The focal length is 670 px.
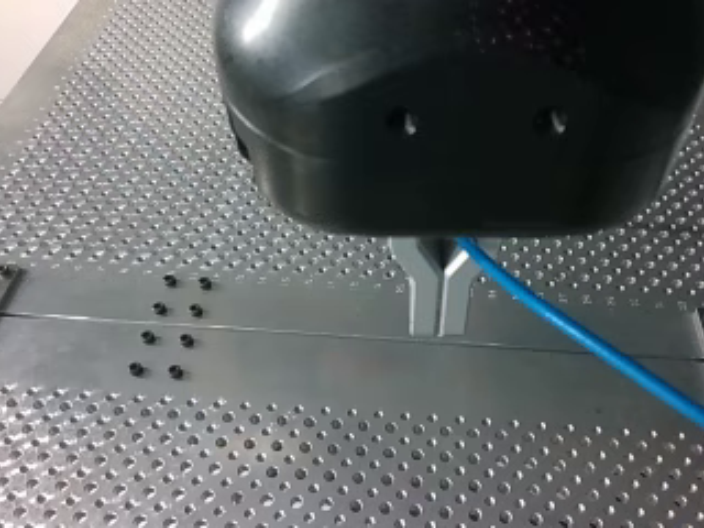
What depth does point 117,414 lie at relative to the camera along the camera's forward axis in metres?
0.50

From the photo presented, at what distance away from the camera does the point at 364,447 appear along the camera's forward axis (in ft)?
1.56

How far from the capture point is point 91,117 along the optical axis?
0.75 meters

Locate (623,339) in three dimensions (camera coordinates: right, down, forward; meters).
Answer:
(0.221, 0.062, 0.531)

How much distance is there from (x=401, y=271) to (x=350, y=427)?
0.16 metres

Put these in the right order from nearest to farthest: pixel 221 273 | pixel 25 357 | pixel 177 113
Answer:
pixel 25 357
pixel 221 273
pixel 177 113

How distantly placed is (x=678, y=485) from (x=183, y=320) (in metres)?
0.39

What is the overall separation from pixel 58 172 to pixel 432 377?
1.415 ft

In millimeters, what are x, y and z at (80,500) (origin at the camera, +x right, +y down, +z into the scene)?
(-181, 158, 455)

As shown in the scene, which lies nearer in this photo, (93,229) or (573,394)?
(573,394)

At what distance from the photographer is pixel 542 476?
455 millimetres

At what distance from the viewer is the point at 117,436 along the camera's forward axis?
486mm

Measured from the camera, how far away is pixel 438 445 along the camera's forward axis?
47.2cm

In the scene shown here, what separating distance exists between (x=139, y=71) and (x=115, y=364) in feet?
1.36

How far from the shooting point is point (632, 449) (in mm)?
466

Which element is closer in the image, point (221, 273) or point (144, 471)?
point (144, 471)

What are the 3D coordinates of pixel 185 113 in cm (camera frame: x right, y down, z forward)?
(-18.1, -16.5, 75.0)

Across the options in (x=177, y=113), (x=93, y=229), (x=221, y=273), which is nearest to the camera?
(x=221, y=273)

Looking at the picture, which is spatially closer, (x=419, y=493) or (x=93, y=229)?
(x=419, y=493)

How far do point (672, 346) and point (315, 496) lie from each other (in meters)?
0.31

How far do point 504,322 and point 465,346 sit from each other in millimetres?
42

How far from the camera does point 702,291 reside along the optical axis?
0.56 m

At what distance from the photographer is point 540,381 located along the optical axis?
506 millimetres
